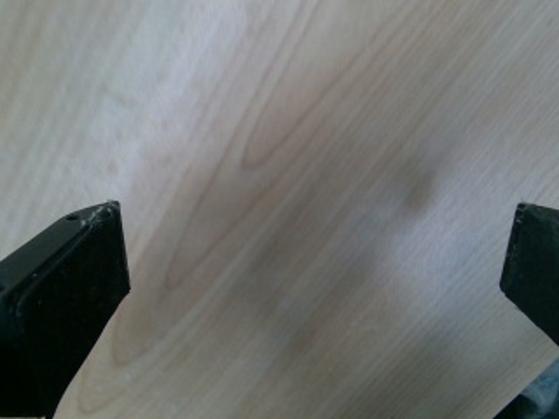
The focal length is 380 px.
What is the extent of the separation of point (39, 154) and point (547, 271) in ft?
0.467

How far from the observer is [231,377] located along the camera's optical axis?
0.141m

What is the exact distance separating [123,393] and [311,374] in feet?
0.241

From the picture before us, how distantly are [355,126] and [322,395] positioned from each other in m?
0.098

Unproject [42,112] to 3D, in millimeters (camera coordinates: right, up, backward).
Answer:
(-74, 30, -116)

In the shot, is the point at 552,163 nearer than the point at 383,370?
Yes

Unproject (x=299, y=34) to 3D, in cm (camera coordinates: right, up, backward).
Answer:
(0.6, 5.0, -10.7)

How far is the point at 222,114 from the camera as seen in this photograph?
0.374ft

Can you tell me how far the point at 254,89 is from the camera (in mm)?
112

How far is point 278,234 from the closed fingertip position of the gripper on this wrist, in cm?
1.6

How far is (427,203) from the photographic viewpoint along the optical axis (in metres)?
0.119

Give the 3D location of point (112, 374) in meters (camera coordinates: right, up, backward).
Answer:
(-0.063, -0.063, -0.142)

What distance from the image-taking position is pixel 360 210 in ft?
0.395

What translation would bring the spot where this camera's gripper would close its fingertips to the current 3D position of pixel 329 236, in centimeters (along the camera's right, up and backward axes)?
(0.8, -0.7, -1.2)

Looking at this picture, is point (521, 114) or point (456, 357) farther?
point (456, 357)

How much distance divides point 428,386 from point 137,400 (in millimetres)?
110

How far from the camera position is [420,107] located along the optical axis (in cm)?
11.1

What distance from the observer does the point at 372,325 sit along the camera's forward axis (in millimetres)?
132

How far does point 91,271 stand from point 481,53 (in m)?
0.114

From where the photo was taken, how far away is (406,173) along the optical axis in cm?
11.6

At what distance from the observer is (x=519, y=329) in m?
0.130

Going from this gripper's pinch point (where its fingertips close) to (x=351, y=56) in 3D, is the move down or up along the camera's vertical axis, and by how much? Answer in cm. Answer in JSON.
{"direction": "up", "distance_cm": 4.6}

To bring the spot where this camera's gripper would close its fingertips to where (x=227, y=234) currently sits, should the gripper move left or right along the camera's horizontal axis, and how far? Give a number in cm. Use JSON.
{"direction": "left", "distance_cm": 2.5}
